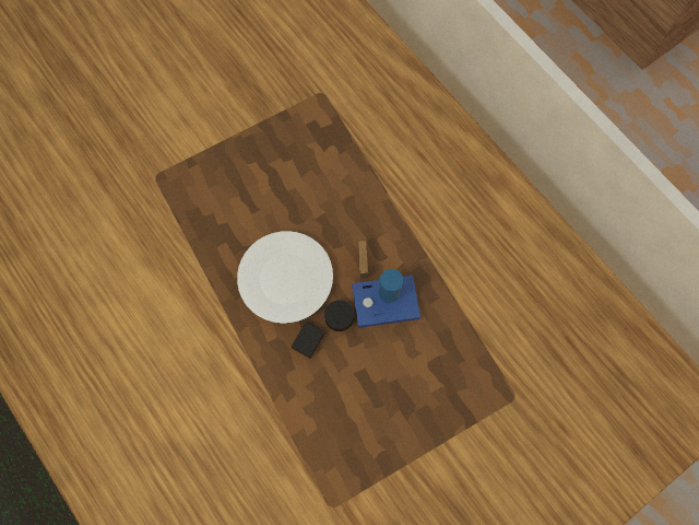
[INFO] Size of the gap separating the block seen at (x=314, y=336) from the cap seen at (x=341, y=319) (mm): 12 mm
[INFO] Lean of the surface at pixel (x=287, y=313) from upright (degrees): 65°
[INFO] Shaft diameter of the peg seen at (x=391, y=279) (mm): 35 mm
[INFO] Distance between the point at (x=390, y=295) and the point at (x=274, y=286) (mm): 191 mm
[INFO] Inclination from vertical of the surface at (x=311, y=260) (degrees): 65°
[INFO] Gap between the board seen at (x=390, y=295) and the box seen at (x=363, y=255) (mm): 9 mm
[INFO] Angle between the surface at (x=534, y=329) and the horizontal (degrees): 0°
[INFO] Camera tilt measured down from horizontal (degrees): 72°
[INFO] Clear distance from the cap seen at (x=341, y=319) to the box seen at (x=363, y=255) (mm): 49 mm
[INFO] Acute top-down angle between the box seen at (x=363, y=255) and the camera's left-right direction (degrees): 86°
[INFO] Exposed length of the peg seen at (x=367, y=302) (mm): 6 mm
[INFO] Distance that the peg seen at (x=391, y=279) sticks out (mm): 67 mm
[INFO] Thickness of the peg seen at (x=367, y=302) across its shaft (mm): 15 mm
